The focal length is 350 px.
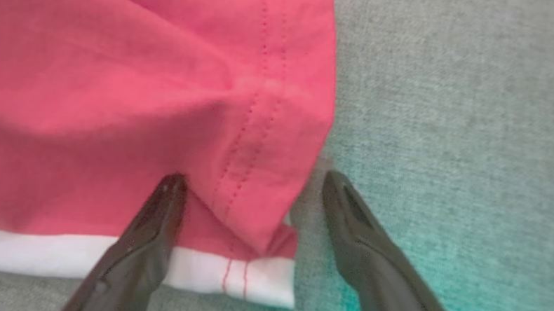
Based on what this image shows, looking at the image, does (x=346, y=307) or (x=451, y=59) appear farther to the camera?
(x=451, y=59)

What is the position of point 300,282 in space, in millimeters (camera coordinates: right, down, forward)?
(6, 35, 96)

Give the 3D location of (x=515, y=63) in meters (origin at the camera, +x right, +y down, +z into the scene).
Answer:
(0.078, -0.030, 0.118)

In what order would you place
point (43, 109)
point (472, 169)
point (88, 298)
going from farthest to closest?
point (472, 169) > point (43, 109) > point (88, 298)

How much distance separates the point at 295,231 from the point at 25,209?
7.9cm

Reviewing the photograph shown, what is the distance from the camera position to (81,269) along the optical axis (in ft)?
0.308

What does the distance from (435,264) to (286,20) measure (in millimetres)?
77

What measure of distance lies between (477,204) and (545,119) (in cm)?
3.7

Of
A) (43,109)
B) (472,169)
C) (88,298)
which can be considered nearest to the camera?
(88,298)

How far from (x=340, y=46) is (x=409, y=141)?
4.0cm

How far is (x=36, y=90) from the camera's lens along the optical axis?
87mm

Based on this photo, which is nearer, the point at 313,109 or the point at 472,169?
the point at 313,109

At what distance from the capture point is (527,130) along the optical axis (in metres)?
0.109

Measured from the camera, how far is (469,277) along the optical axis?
95mm

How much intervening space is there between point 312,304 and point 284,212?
2.9 centimetres

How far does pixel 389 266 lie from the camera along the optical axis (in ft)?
0.248

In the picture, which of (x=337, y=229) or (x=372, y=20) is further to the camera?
(x=372, y=20)

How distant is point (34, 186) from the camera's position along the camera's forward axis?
0.093 metres

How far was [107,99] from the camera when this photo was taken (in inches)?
3.33

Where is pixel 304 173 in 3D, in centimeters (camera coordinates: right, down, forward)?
(0.7, 0.4, 8.5)

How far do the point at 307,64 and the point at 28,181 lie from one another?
85 millimetres

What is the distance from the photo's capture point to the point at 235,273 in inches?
3.64

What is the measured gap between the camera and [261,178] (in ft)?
0.280
